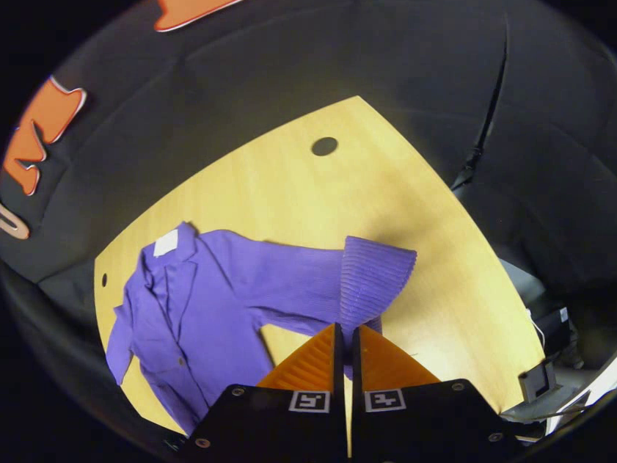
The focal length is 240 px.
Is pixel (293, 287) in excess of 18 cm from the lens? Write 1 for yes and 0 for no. 1
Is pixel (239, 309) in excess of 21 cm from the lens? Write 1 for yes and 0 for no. 1
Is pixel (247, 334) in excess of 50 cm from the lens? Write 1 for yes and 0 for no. 0
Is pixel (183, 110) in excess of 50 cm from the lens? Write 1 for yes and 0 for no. 0
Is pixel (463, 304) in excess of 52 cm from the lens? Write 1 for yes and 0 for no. 0
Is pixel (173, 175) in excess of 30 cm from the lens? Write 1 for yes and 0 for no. 1
